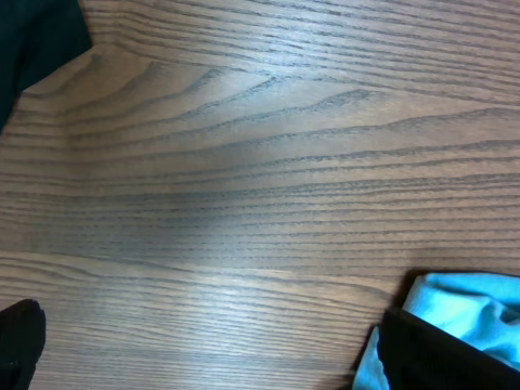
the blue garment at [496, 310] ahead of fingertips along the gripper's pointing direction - 4 inches
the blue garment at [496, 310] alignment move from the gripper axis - 7 inches to the right, 4 inches down
